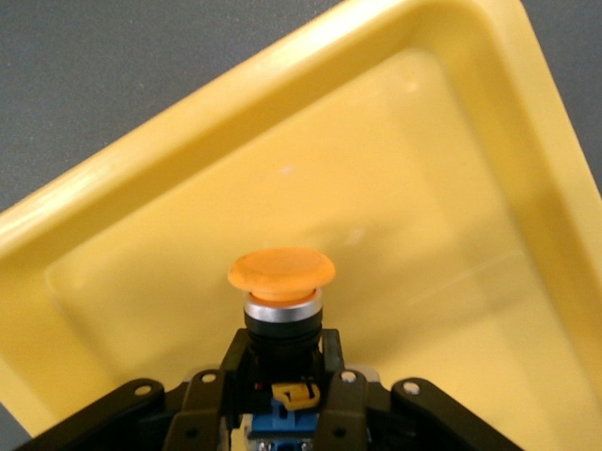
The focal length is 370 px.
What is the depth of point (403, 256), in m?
0.181
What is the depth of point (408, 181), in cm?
17.4
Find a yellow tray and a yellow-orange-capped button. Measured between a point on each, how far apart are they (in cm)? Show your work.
Yellow tray: at (396, 140), depth ≈ 17.0 cm
Yellow-orange-capped button: at (283, 276), depth ≈ 12.7 cm
Offset across the image ≈ 7.6 cm
Depth offset = 17.0 - 12.7 = 4.3 cm
Total distance = √(offset across the image² + depth offset²) = √(7.6² + 4.3²) = 8.7 cm
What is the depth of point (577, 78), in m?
0.169
